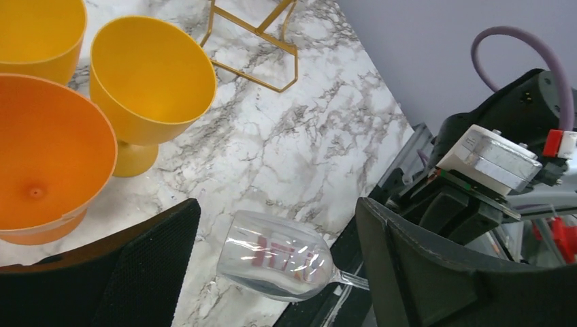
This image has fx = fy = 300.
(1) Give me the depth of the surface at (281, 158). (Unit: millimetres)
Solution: Somewhere near 466 millimetres.
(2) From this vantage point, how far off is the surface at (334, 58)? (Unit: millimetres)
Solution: It's 632 millimetres away.
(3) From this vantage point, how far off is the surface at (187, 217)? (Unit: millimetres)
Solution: 132 millimetres from the camera.
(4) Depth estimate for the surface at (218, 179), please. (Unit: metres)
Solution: About 0.39 metres.
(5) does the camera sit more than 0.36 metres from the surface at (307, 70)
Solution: yep
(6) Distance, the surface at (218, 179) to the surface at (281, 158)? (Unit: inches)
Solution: Somewhere around 4 inches.
